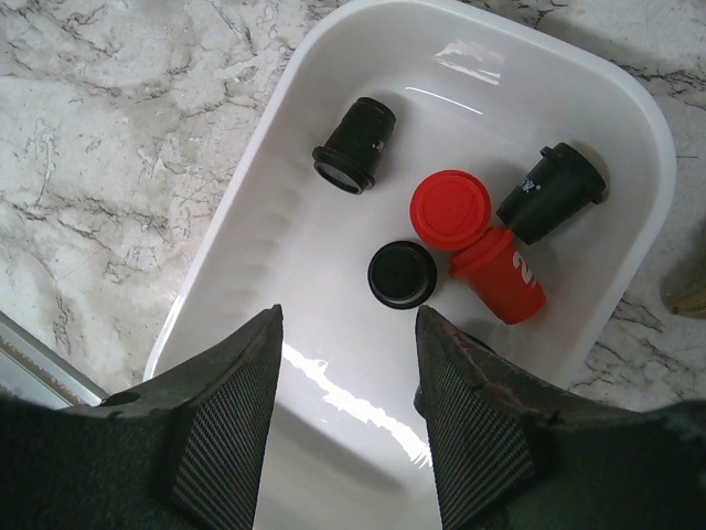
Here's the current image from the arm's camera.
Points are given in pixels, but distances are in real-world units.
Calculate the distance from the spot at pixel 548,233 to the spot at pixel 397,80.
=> around 11.4 centimeters
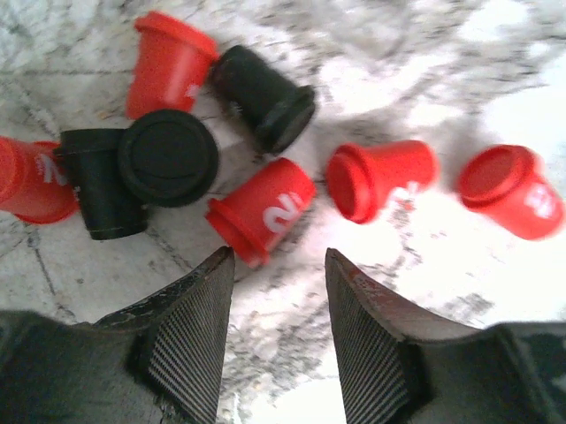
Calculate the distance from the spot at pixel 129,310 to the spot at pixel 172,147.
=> around 6.2 centimeters
